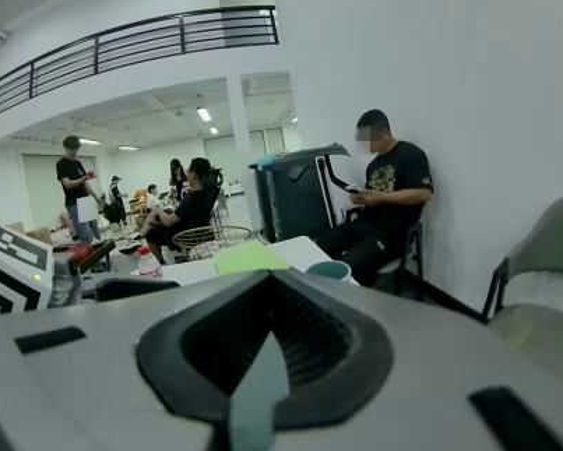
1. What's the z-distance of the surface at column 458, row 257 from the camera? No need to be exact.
~1.0 m
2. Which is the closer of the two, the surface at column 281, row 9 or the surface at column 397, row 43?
the surface at column 397, row 43
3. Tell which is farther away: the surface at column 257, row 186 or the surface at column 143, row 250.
the surface at column 257, row 186
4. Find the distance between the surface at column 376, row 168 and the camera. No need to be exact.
~1.2 m
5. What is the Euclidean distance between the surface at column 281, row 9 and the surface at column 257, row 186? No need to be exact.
~2.7 m
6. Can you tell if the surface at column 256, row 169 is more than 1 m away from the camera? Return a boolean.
true
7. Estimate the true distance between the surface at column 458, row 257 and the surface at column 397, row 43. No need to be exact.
~1.3 m
